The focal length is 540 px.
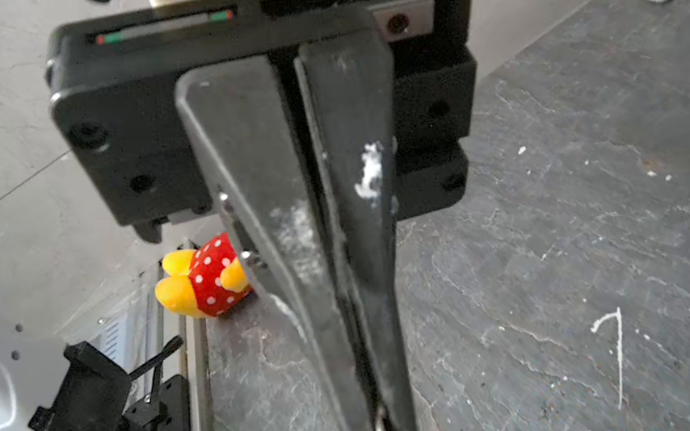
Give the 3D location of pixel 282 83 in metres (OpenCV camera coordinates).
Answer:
(-0.013, -0.026, 0.115)

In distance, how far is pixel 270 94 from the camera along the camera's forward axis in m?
0.11

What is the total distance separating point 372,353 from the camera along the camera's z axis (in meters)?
0.10

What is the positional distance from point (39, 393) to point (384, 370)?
1.211ft

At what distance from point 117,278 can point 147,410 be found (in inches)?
9.97

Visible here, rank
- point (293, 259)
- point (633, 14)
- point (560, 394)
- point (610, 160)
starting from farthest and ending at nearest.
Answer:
point (633, 14), point (610, 160), point (560, 394), point (293, 259)

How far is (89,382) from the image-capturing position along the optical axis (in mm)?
424

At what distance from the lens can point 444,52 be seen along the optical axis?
14.4cm

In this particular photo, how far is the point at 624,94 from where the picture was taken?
1.649ft

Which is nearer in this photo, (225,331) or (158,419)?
(158,419)

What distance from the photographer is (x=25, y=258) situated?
712 millimetres

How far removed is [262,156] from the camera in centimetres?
11.0

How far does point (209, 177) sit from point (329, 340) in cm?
4.2

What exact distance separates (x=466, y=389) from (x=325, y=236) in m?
0.33

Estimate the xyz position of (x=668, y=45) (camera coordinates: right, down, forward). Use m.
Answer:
(0.330, -0.162, 0.515)

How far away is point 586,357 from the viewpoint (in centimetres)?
36.2

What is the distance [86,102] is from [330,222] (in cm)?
5.6

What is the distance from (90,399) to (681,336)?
41.3 cm

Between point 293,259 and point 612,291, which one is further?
point 612,291

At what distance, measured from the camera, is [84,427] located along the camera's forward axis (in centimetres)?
40.7

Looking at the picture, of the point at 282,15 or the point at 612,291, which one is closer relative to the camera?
the point at 282,15

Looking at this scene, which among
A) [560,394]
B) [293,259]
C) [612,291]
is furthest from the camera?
[612,291]

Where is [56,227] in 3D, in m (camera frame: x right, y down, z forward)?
(-0.345, 0.012, 0.704)
